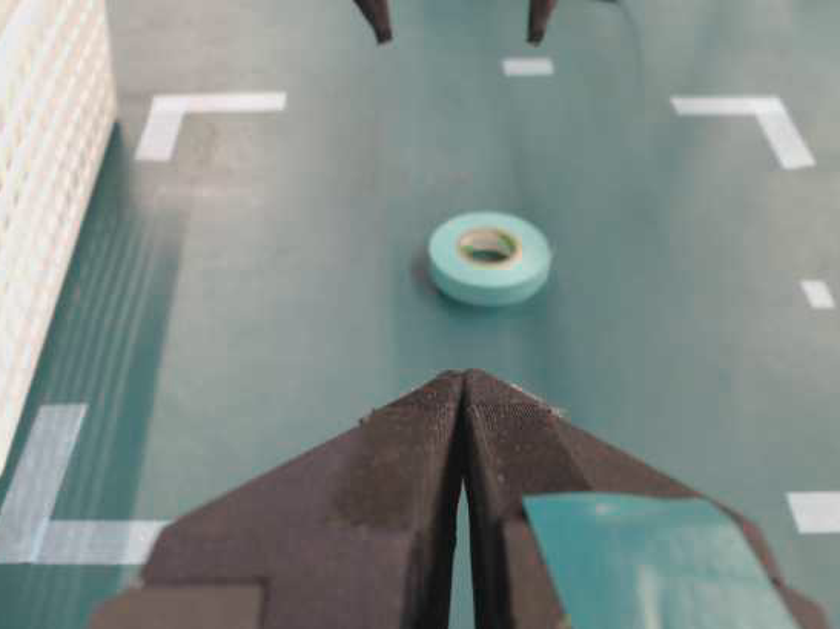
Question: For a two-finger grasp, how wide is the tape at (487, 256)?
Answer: Close to 0.054 metres.

